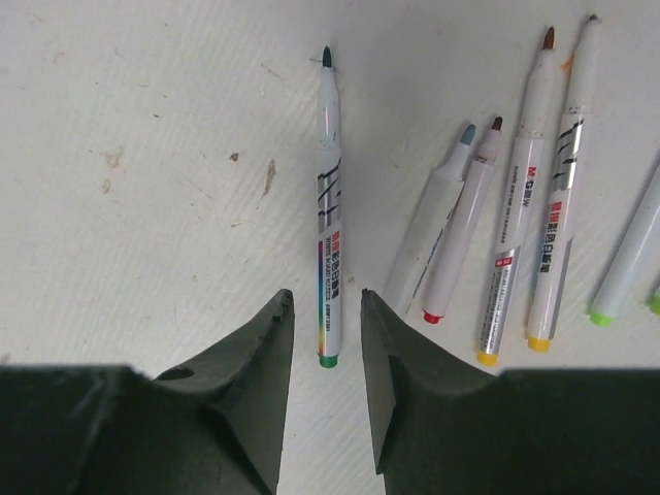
Quick sanity check: is the pen @ (x=575, y=119) closer than 20 cm to the end effector tips? Yes or no? yes
In this picture, the cap @ (x=537, y=344) is left of the gripper or right? right
How far is the cap @ (x=537, y=344) from where the picture was taken? [cm] 17.4 cm
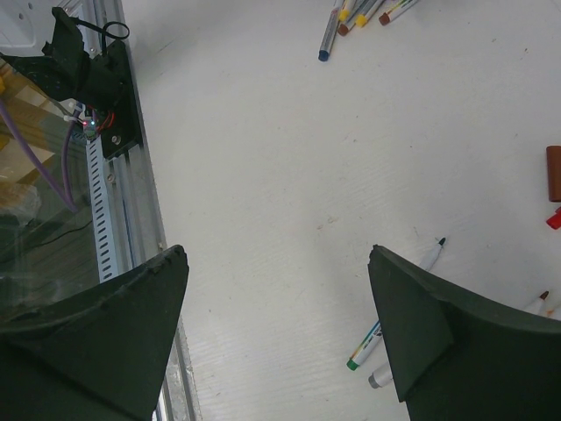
Quick sanity check: is the pen @ (x=326, y=46) closer than 16 cm to the end effector tips? Yes or no? no
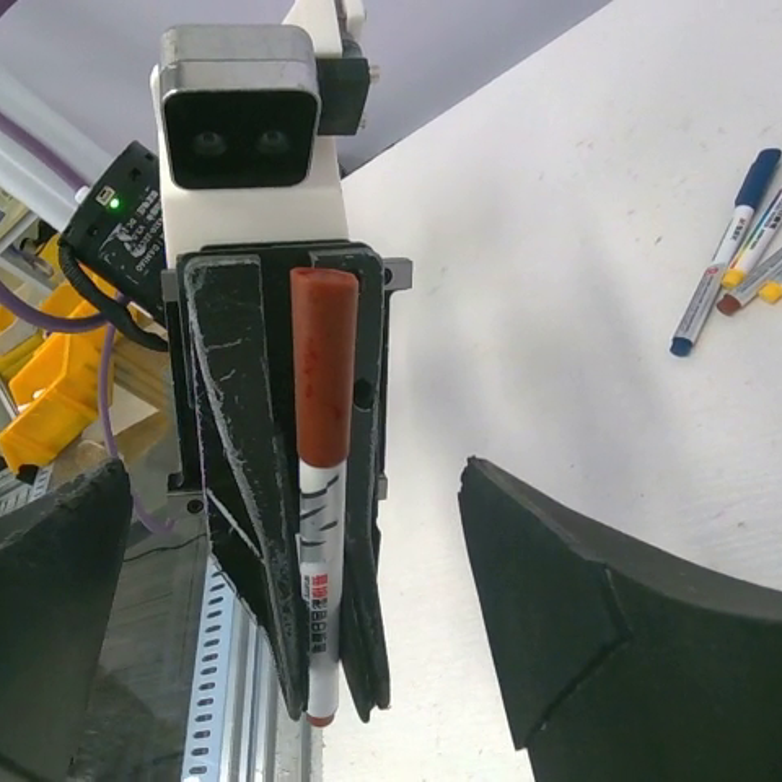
Quick sanity check: is the pen cap @ (x=758, y=180) closer than 77 cm to the end effector tips? Yes or no? yes
